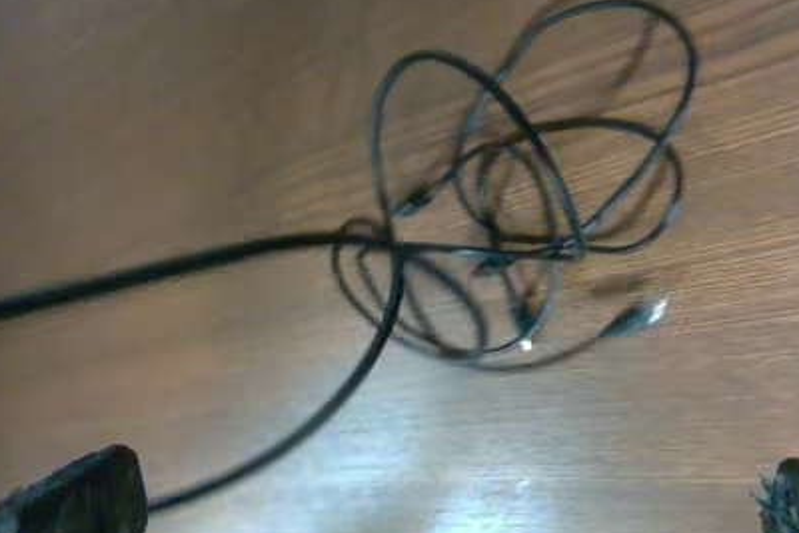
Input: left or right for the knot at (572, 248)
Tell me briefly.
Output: The knot at (572, 248) lies to the gripper's right.
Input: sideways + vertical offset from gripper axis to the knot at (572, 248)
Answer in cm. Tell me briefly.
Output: Move 5.2 centimetres to the right and 5.9 centimetres down.
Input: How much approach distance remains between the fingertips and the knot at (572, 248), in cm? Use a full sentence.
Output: The axial distance from the jaws to the knot at (572, 248) is 21.3 centimetres.
